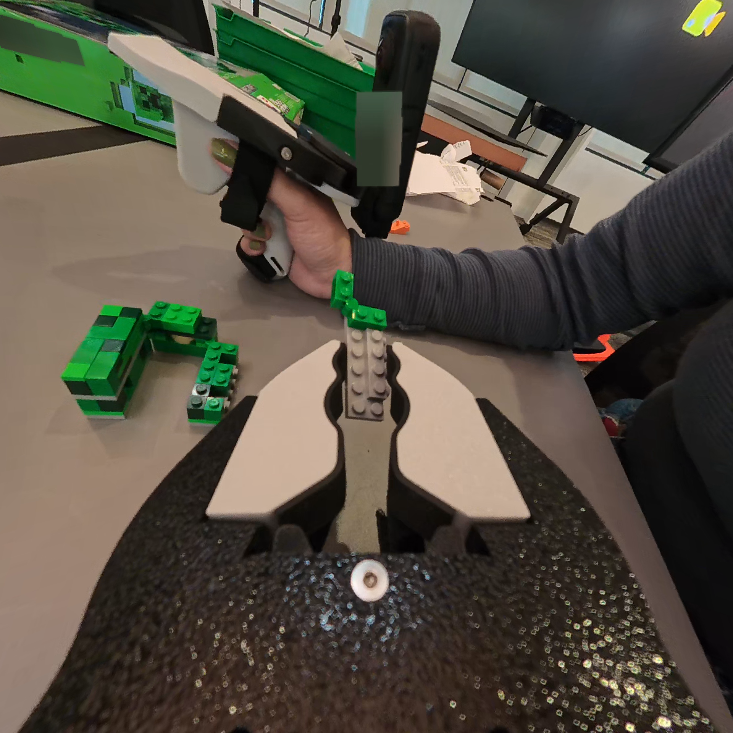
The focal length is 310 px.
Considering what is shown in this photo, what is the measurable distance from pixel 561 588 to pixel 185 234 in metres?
0.334

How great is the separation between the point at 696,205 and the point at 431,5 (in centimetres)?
422.5

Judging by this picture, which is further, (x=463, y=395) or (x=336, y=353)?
(x=336, y=353)

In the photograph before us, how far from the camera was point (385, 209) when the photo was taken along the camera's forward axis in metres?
0.238

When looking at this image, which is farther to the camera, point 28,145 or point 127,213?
point 28,145

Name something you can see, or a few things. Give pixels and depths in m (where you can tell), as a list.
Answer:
- green U-shaped brick build (142, 357): 0.169 m
- green set box (79, 79)
- grey studded plate (367, 373): 0.126 m

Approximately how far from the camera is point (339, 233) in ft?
0.755

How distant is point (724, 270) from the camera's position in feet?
0.720

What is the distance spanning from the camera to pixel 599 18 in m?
1.874

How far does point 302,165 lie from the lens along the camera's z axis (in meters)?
0.179

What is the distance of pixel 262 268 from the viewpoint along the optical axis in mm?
249

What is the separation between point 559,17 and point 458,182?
2486mm

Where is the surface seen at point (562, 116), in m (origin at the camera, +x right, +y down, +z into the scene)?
(1.398, -1.788, 2.197)

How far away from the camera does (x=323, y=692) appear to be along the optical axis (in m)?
0.039

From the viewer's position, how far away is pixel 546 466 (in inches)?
2.89

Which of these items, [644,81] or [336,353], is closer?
[336,353]

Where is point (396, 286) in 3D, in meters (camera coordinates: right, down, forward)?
(0.025, -0.065, 0.250)

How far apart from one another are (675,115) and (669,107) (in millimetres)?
75
